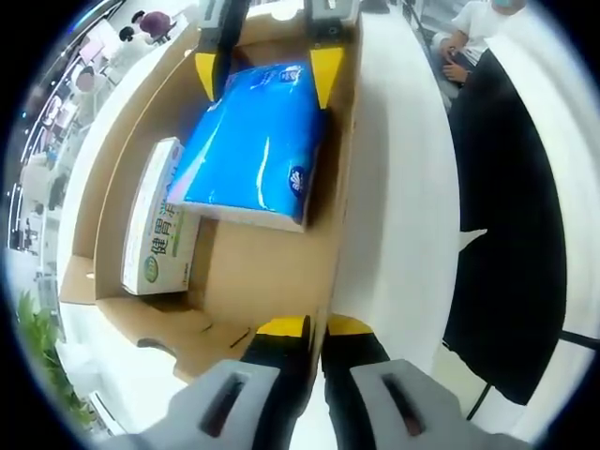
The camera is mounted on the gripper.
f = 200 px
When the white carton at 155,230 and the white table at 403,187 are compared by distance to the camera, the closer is the white carton.
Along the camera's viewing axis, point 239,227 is 156 mm out.
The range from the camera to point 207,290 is 149 mm.
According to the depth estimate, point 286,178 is 98 mm from the camera.
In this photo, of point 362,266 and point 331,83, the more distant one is point 362,266.
